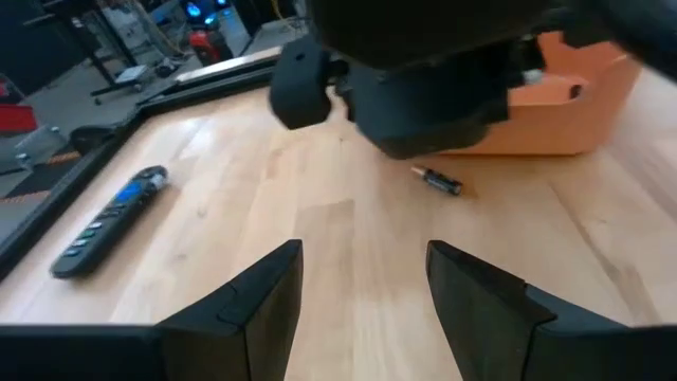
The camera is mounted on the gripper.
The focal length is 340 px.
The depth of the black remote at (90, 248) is 12 in.
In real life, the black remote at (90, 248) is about 5 in long.
